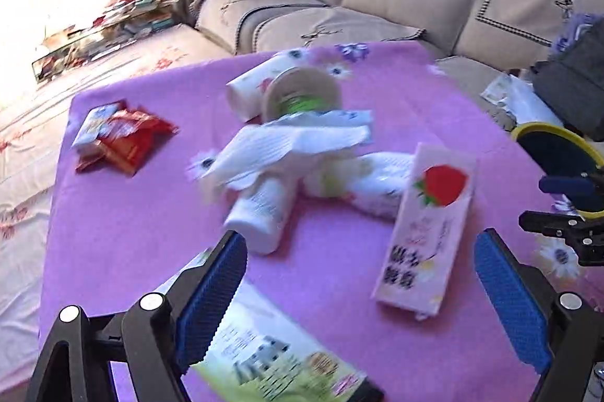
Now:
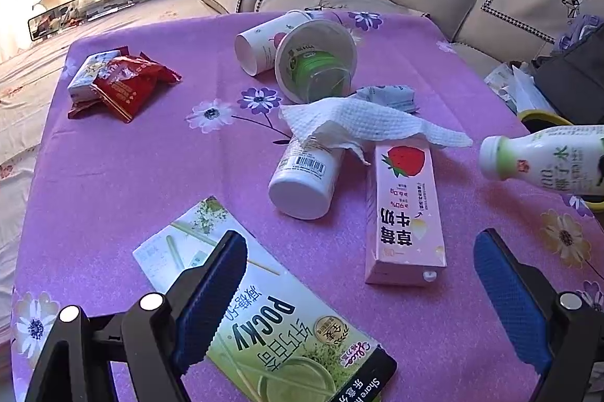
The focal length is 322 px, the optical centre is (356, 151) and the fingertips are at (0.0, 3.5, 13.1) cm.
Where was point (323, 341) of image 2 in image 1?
[315, 375]
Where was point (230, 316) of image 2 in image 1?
[231, 355]
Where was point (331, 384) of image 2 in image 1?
out of view
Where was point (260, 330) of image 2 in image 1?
[258, 367]
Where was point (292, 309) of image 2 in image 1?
[286, 347]
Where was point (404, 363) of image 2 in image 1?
[394, 390]
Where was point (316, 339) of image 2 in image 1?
[308, 372]
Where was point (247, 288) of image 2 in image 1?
[245, 330]
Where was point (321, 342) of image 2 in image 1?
[313, 376]
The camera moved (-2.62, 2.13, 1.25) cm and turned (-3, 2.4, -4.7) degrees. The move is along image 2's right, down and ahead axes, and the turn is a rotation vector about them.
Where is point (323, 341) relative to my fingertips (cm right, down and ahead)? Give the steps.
Same point in image 1: (315, 375)
Lens distortion: too large to triangulate
Depth ≈ 16.5 cm
Right of the camera ≈ -1.9 cm
Down from the camera ≈ 11.2 cm
From the fingertips = (right, down, depth) - fingertips = (-1.9, 11.2, 16.5) - (0.0, 3.5, 13.1) = (-1.9, 7.7, 3.4) cm
Is that point where the fingertips would close? no
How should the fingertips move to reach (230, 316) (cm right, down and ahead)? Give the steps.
Same point in image 1: (231, 355)
Lens distortion: too large to triangulate
Depth ≈ 16.1 cm
Right of the camera ≈ -7.4 cm
Down from the camera ≈ 9.7 cm
From the fingertips = (right, down, depth) - fingertips = (-7.4, 9.7, 16.1) - (0.0, 3.5, 13.1) = (-7.4, 6.2, 3.0) cm
Is that point where the fingertips would close? no
